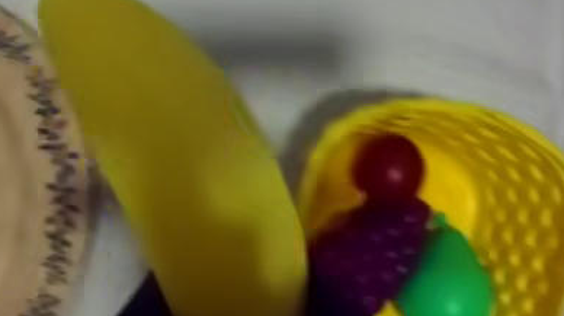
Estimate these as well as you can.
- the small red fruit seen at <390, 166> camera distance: 0.354 metres
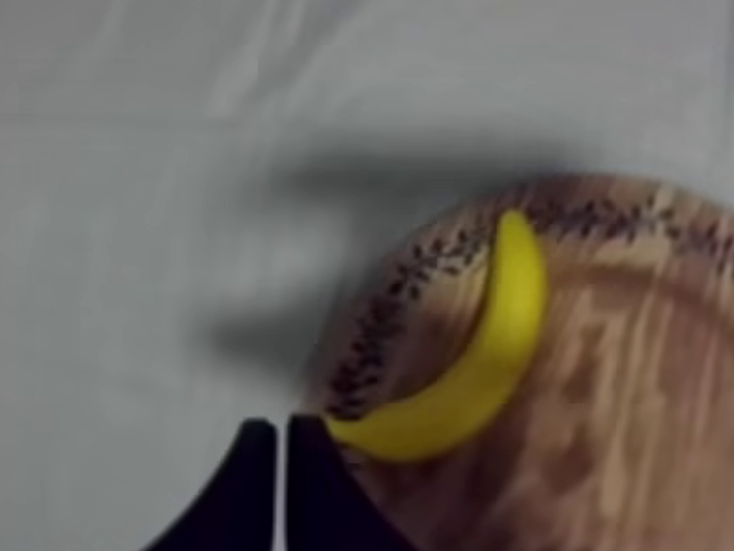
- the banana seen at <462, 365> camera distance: 0.345 metres
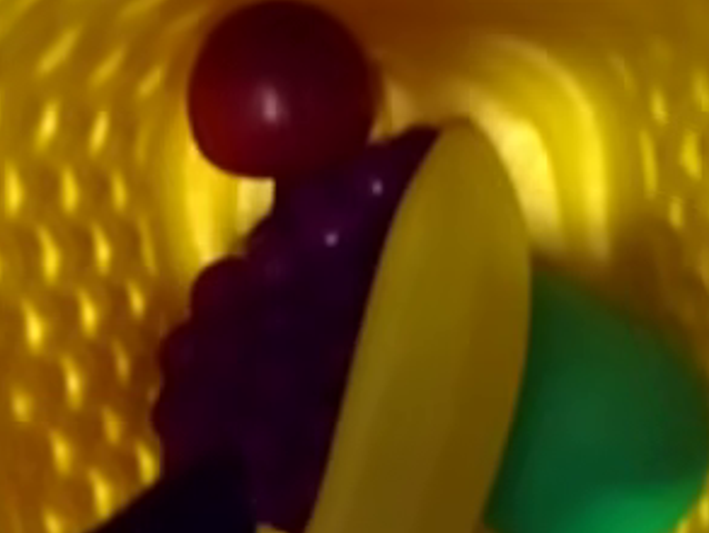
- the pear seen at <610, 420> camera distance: 0.208 metres
